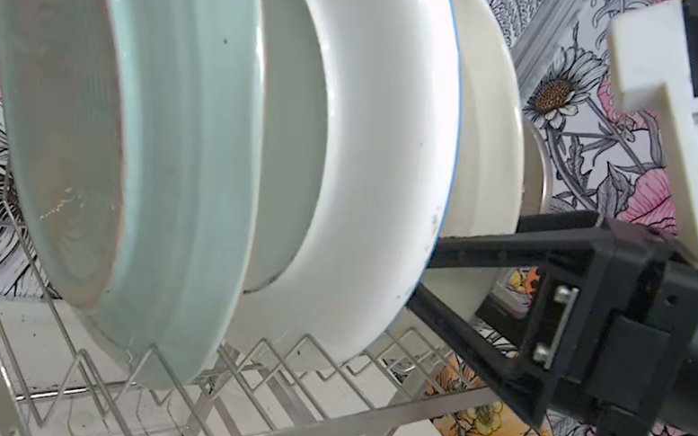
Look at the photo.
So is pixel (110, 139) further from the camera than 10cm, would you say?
Yep
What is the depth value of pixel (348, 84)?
20.2cm
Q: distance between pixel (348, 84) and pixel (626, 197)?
70.7cm
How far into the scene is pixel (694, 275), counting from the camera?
20.1cm
